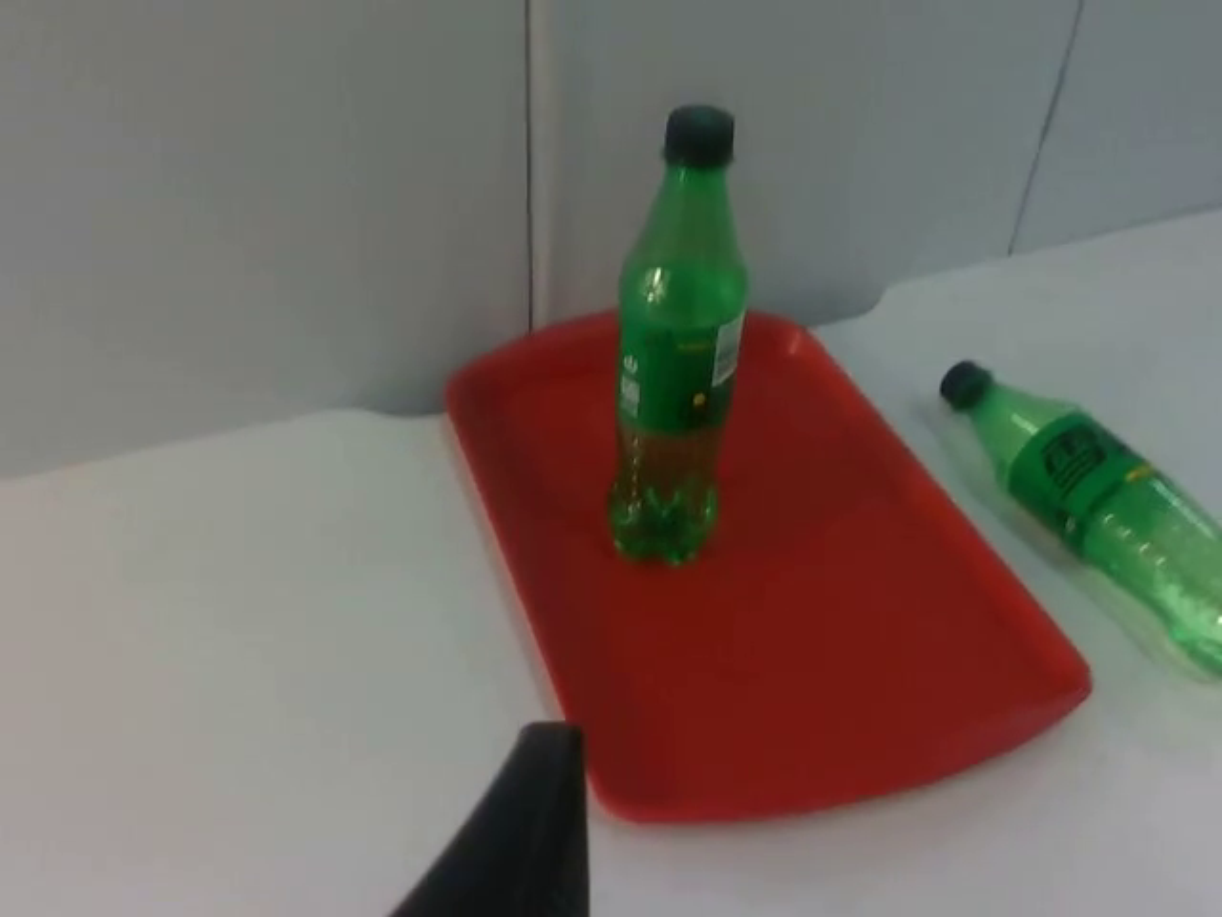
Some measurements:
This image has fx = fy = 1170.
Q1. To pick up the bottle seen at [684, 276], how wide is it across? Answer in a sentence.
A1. The bottle seen at [684, 276] is approximately 5.5 cm in width.

